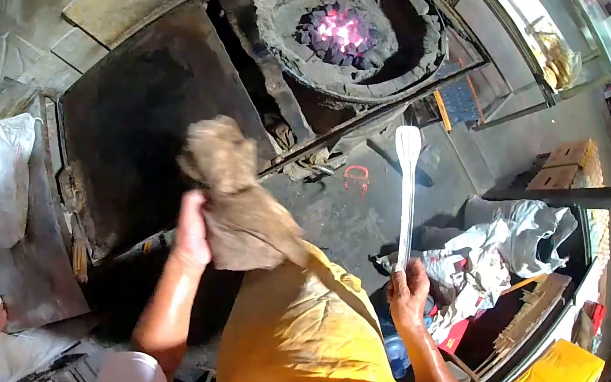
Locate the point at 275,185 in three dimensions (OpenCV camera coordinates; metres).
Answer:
(-0.147, -0.026, 1.311)

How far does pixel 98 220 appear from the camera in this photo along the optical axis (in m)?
0.60

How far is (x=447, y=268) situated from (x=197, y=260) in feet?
3.05

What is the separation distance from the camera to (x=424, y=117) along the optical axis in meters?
1.30

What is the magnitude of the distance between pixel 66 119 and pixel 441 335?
168.6 centimetres

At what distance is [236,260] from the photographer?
39.3 centimetres

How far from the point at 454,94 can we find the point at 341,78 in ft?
2.26

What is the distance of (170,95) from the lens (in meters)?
0.61

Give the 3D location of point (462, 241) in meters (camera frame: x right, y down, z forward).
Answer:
(0.651, 0.208, 0.969)

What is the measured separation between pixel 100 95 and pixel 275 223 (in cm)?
70.6

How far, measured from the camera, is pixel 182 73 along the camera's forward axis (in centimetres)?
61.0

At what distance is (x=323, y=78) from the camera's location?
0.64 meters

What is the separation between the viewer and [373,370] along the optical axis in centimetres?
31.8

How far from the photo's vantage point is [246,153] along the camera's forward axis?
39.4 centimetres

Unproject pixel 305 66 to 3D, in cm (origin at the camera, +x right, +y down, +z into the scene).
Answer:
(0.6, -30.6, 62.0)

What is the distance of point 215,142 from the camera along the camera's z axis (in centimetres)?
35.0

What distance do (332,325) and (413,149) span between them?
0.33 meters
